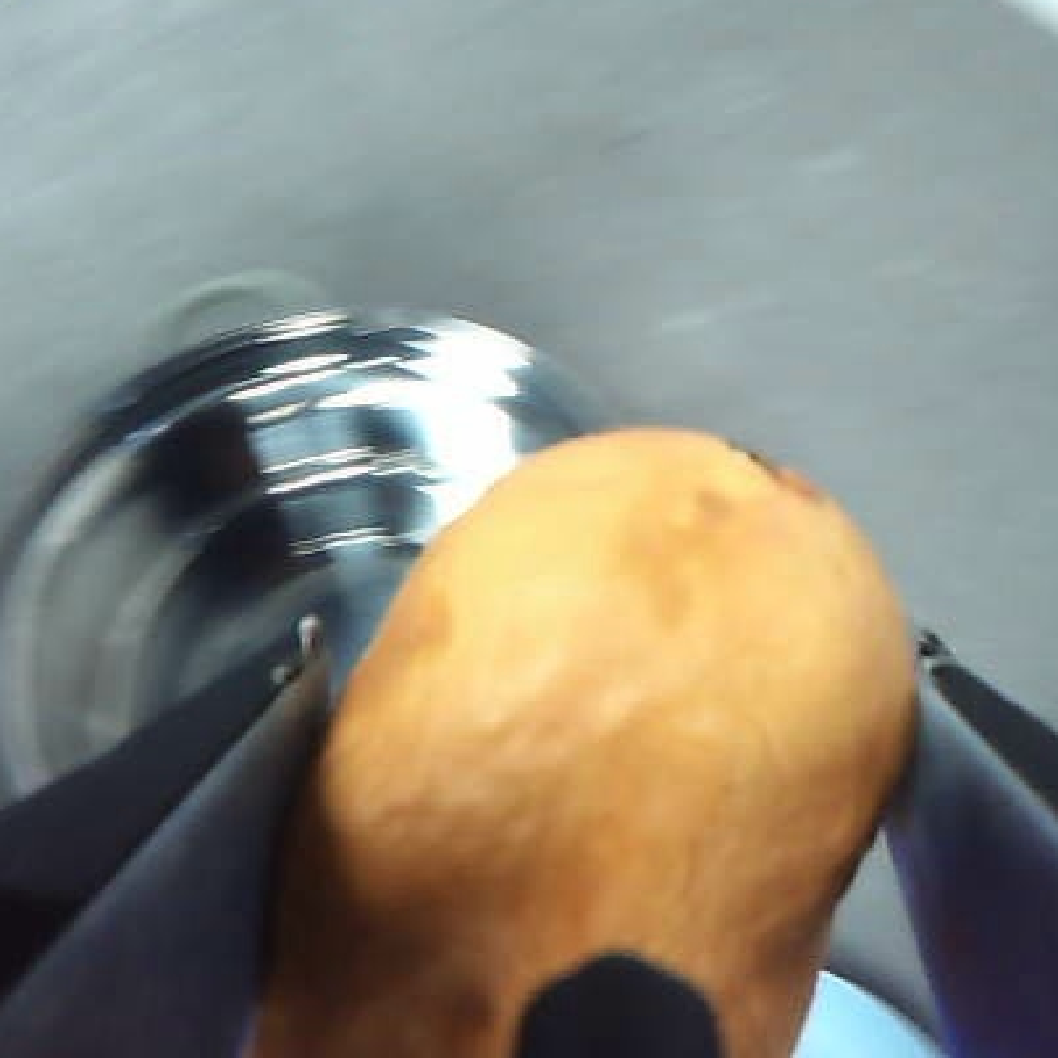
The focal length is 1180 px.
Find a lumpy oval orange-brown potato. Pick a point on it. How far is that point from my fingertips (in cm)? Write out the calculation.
Where the fingertips would meet: pixel (597, 653), depth ≈ 13.4 cm
Lumpy oval orange-brown potato: pixel (620, 736), depth ≈ 9.2 cm
Forward = object depth - fingertip depth = 9.2 - 13.4 = -4.2 cm
Right of the fingertips ≈ 0.2 cm
Down from the fingertips ≈ -0.2 cm
Distance = √(forward² + right² + down²) = √((-4.2)² + 0.2² + (-0.2)²) = 4.2 cm
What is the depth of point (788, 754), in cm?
9.5
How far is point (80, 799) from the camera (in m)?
0.09
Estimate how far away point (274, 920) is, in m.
0.11
